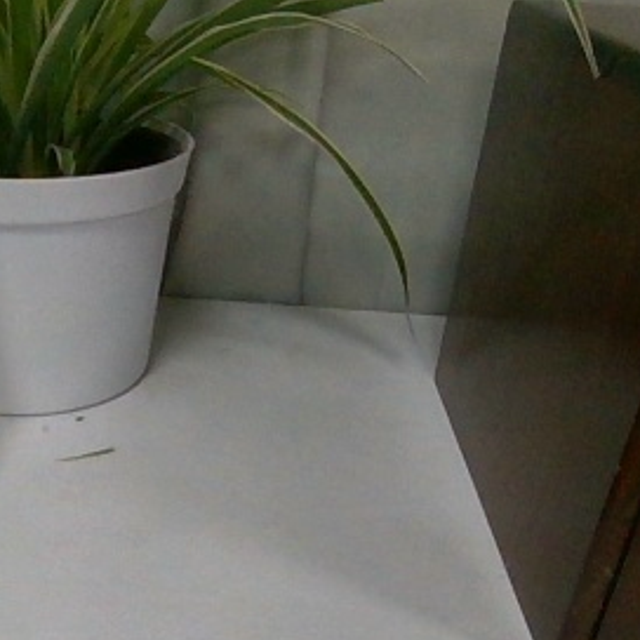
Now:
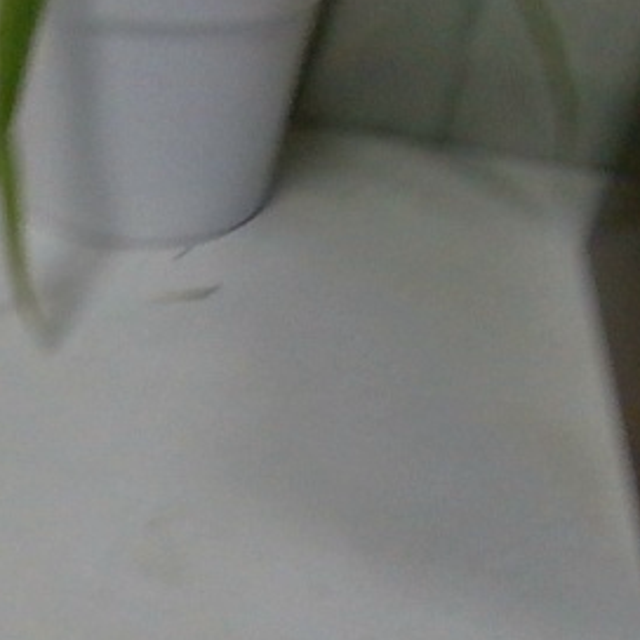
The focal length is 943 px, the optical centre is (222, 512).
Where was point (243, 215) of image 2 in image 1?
[132, 379]
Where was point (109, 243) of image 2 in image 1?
[11, 415]
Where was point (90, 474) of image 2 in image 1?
[16, 625]
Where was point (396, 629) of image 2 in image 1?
out of view
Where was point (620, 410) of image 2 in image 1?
[488, 513]
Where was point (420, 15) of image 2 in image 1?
[264, 198]
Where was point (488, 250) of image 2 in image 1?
[353, 389]
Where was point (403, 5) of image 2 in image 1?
[249, 191]
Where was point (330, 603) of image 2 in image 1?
out of view
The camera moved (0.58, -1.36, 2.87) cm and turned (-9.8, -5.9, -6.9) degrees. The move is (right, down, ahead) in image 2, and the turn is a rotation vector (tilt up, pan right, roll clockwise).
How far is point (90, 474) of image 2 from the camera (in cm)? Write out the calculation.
Same point in image 1: (16, 625)
Lens distortion: small
With the camera's turn undone = (16, 625) rotated by (9.8, 5.9, 6.9) degrees = (114, 444)
Parallax in y = 444 - 474 = -30 px
Pixels from centre = 444 - 512 = -68 px
Depth = (focal length · move down - pixels from centre · move ahead) / parallax = (943 · (-1.36) - (-68) · 2.87) / (-30) = (-1282.48 - (-195.16)) / (-30) = -1087.32 / (-30) = 36.2 cm
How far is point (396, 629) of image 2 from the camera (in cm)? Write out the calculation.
Same point in image 1: out of view, so can't triangulate
Depth ≈ 31.0 cm
